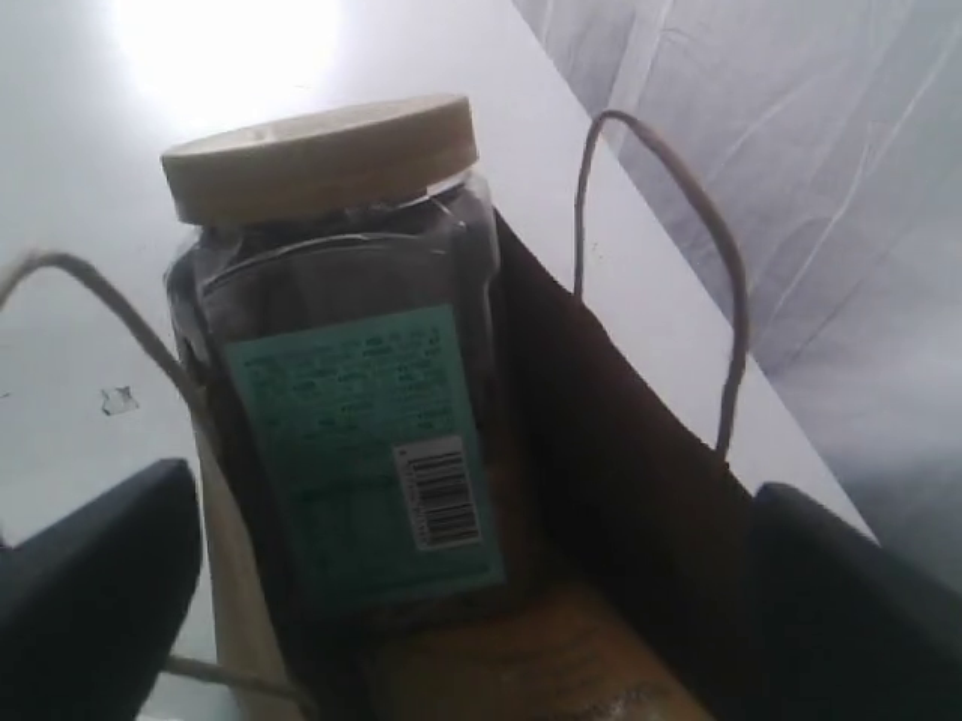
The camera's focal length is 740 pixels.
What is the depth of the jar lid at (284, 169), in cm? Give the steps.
True span: about 8.2 cm
Edges: (172, 192), (473, 133)
Span in the image = sqrt((473 - 172)^2 + (192 - 133)^2) = 307 px
Depth = focal length * true span / span in the image = 740 * 8.2 / 307 = 19.8 cm
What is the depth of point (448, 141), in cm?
20.0
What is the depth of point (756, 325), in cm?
70.7
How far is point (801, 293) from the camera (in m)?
0.646
